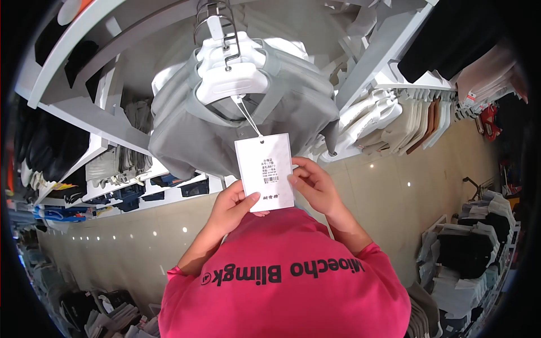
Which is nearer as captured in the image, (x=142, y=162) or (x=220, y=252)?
(x=220, y=252)

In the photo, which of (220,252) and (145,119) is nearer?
(220,252)

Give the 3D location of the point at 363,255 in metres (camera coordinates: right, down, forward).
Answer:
(0.196, 0.192, 0.297)

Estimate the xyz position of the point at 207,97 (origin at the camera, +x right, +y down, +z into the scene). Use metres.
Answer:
(-0.102, -0.109, 0.247)

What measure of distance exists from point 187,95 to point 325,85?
0.936 feet

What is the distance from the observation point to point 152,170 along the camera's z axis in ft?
1.87

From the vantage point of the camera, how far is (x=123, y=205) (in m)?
1.13

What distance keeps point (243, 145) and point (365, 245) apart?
33.9 centimetres

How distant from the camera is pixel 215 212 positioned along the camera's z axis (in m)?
0.28

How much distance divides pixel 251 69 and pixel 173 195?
53.73 inches

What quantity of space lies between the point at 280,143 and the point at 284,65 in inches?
6.78

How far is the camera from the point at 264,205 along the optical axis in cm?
31.3

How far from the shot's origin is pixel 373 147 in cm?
121.2

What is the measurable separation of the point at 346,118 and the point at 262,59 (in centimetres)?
48.3

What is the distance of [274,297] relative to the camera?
0.569ft

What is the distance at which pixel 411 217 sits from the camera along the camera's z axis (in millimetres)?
1306

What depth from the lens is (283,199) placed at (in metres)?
0.31

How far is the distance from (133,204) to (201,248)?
4.652 feet

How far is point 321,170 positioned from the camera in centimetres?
28.5

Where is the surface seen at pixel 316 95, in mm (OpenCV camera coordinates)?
(89, -140, 316)
